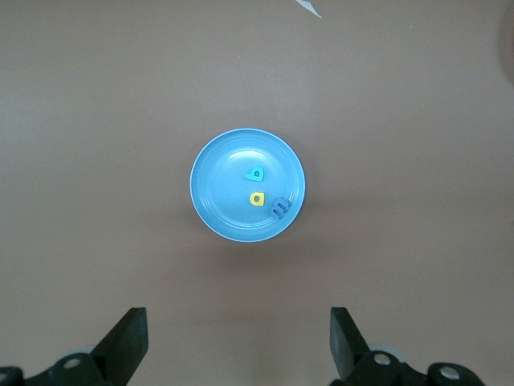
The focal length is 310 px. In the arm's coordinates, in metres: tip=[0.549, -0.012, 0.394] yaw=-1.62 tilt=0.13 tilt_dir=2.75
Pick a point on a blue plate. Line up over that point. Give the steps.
Blue plate: pixel (246, 184)
Going straight down, the gripper lands at: (263, 185)
Offset right in the image ≈ -0.028 m
Offset up in the image ≈ 0.003 m
Image right, in the arm's axes = (cos(yaw), sin(yaw)) = (cos(-1.62), sin(-1.62)) = (-0.049, -0.999)
Image up, in the arm's axes = (-sin(yaw), cos(yaw)) = (0.999, -0.049)
Move = offset right × image right + offset up × image up = -0.028 × (-0.049, -0.999) + 0.003 × (0.999, -0.049) = (0.004, 0.028) m
Goal = tip + move = (0.549, -0.012) + (0.004, 0.028) = (0.553, 0.016) m
Length of the move = √(0.004² + 0.028²) = 0.028 m
Lined up already (within 0.02 m)? 0.028 ≥ 0.02, so no
